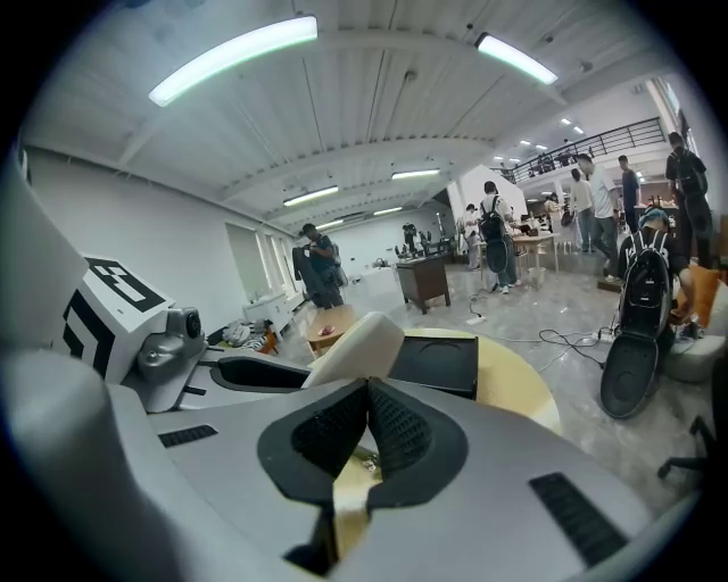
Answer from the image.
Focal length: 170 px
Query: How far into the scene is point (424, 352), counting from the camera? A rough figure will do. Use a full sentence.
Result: The distance between the camera and point (424, 352) comes out to 34 centimetres.
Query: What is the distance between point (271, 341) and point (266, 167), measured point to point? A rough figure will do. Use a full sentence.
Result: The actual distance between point (271, 341) and point (266, 167) is close to 278 centimetres.
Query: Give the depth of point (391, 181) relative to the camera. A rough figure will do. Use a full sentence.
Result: In this image, the depth of point (391, 181) is roughly 394 centimetres.
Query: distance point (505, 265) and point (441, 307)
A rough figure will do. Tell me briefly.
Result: The straight-line distance between point (505, 265) and point (441, 307) is 116 centimetres.
